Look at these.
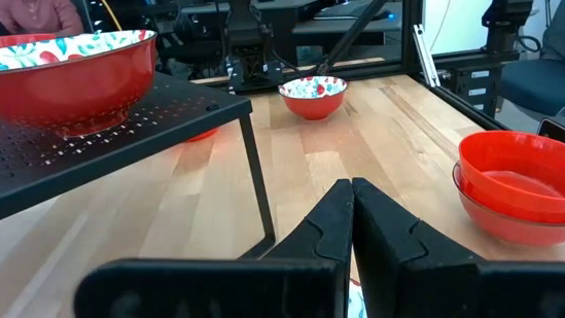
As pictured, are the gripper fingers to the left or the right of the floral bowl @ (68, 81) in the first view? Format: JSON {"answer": "right"}
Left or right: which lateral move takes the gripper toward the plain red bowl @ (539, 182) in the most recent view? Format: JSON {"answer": "right"}
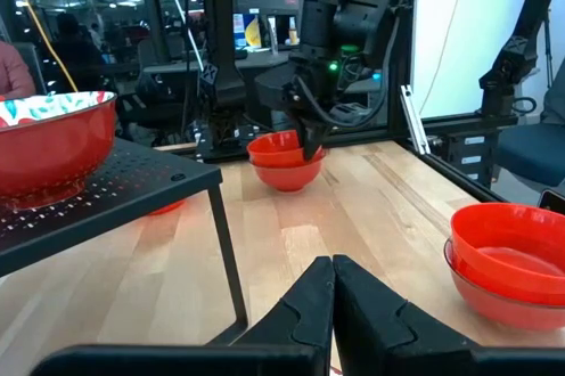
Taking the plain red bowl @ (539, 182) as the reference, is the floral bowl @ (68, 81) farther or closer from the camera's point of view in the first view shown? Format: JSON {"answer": "closer"}
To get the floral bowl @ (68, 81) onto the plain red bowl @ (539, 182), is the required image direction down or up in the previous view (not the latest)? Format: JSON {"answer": "down"}
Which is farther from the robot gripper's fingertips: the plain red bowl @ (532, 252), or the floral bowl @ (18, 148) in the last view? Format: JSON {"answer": "plain red bowl"}
